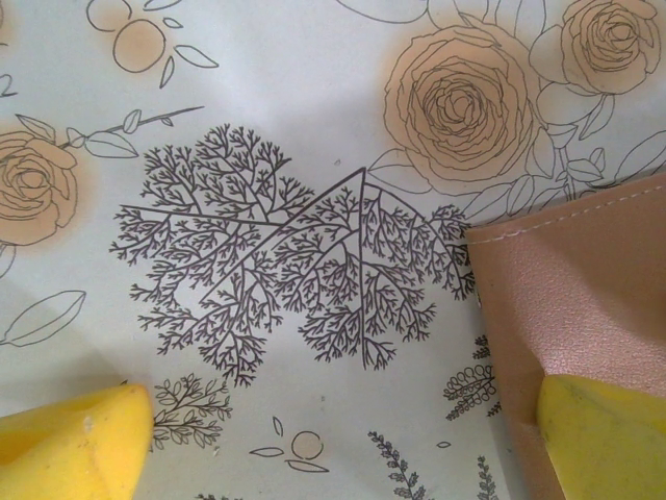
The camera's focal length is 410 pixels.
So how far away from us is point (346,228) in this picture?
Answer: 97 millimetres.
Depth estimate for point (305,417), please.
Answer: 97 millimetres.
what is distance of point (637,324) to the camera
Answer: 93 millimetres.
Distance of point (67,443) from camera < 100 millimetres?
Answer: Yep.
Which object has the greater depth, point (609,420) or point (287,441)?
Answer: Point (287,441).
